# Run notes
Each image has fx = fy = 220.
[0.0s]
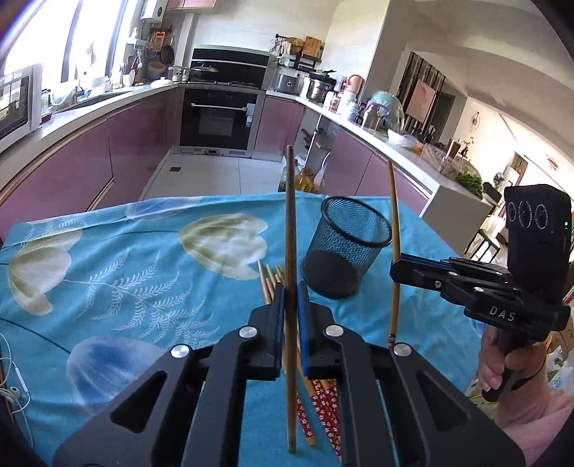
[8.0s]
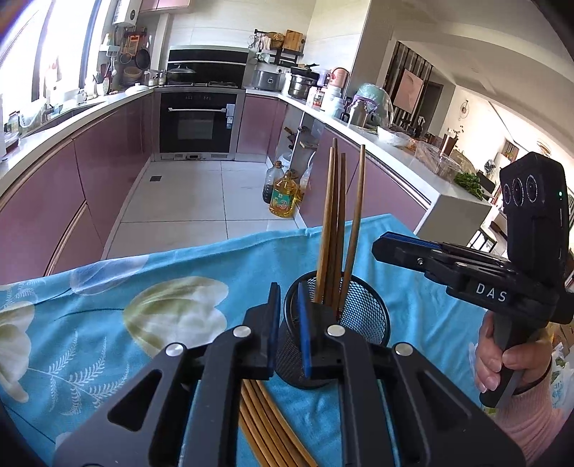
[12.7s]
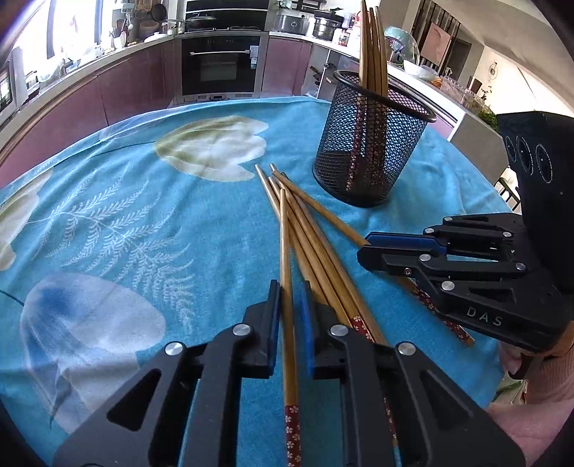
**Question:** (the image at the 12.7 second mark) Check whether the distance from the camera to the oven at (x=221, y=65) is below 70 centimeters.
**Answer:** no

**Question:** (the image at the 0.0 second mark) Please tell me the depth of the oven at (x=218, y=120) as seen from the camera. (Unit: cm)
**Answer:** 200.8

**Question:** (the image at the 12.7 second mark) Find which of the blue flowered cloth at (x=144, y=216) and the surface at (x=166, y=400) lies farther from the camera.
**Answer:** blue flowered cloth at (x=144, y=216)

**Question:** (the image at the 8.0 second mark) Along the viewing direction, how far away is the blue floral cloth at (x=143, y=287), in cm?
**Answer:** 22.2

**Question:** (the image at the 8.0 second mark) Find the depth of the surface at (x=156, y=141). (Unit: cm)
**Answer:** 180.9

